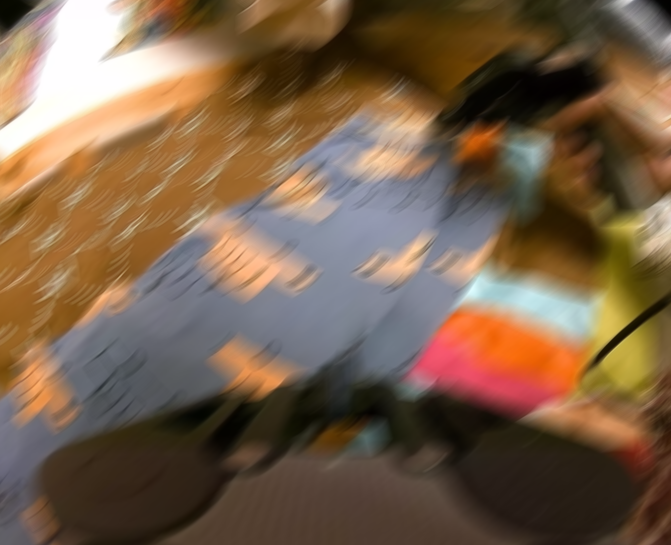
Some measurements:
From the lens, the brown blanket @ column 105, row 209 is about 29.0 centimetres away.
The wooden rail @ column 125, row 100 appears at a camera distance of 31.6 centimetres.
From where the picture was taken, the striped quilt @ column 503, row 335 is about 18.0 centimetres away.
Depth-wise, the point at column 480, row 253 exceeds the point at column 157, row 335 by 5.1 centimetres.
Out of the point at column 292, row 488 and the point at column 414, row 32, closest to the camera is the point at column 292, row 488.
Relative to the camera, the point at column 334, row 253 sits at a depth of 22.8 centimetres.
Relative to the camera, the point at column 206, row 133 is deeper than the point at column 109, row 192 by 6.2 centimetres.
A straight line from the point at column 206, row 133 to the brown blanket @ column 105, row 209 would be 17.4 centimetres long.
